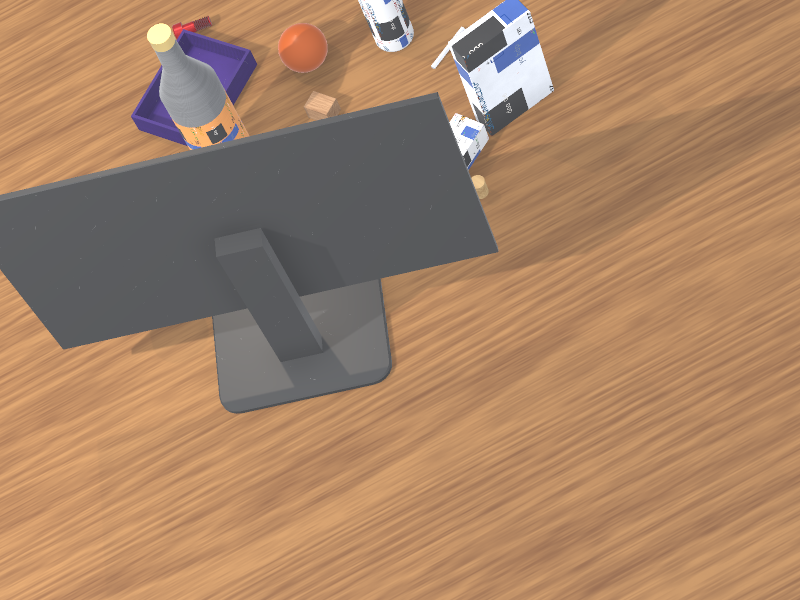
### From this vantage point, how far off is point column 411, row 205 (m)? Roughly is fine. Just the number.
2.6

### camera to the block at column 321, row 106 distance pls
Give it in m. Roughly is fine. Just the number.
3.0

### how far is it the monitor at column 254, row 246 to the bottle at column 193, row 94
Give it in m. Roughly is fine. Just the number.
0.3

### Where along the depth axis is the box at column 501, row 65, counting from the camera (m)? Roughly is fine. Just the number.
2.8

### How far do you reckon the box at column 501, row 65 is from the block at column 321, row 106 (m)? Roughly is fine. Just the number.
0.3

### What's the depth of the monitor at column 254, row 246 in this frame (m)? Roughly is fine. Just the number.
2.6

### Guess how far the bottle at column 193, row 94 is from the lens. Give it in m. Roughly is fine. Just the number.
2.8

